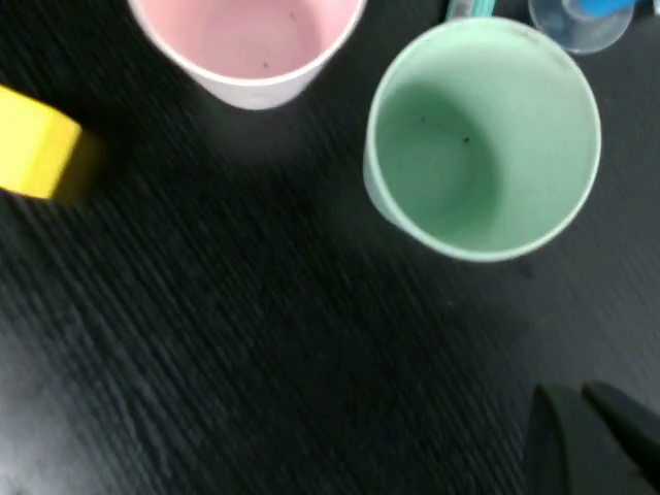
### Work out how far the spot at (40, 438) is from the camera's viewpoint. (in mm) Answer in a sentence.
In camera coordinates, the spot at (40, 438) has a depth of 280 mm.

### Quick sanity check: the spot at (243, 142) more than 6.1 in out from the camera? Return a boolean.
True

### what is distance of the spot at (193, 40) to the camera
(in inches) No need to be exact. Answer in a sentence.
The spot at (193, 40) has a depth from the camera of 11 in.

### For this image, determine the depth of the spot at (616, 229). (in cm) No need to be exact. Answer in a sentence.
From the viewpoint of this photo, the spot at (616, 229) is 30 cm away.

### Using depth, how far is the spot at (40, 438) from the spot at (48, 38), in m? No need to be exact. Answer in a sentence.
Measured point to point, the spot at (40, 438) and the spot at (48, 38) are 0.18 m apart.

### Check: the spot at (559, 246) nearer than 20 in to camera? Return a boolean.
True

